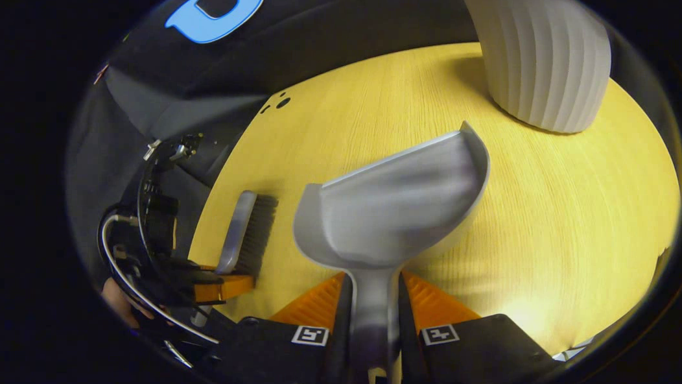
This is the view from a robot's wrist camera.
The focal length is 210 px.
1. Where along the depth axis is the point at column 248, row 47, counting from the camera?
385 mm.
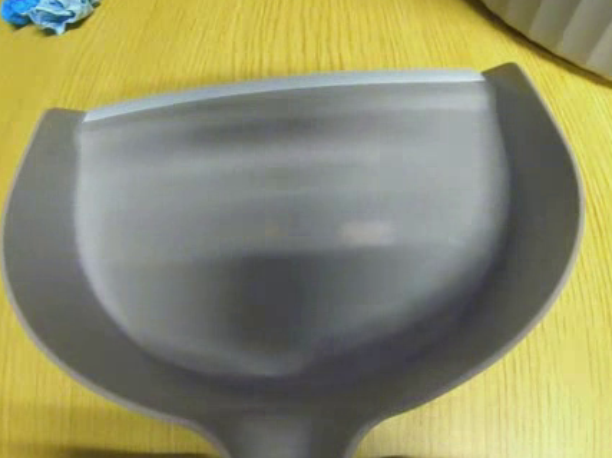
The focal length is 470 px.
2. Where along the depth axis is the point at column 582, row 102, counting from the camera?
187 mm.
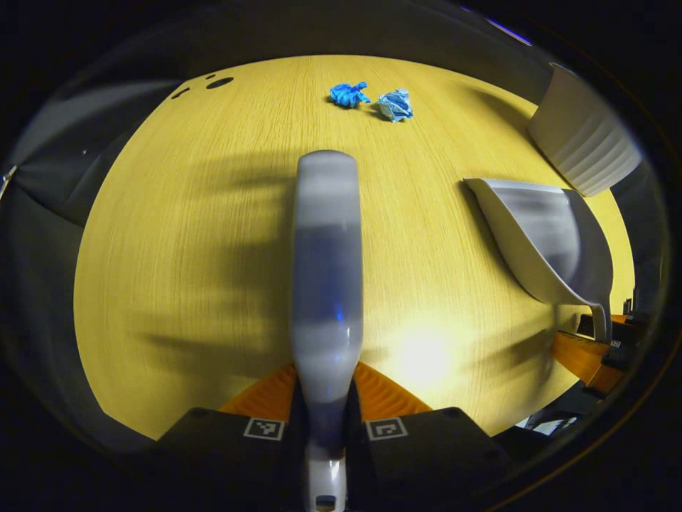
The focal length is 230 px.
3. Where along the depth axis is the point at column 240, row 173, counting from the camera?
183 mm.
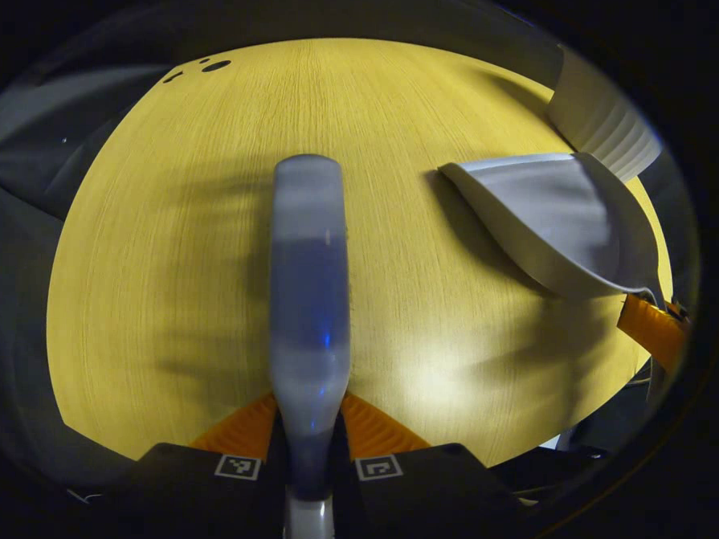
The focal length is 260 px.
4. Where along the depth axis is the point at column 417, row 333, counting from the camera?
158 mm.
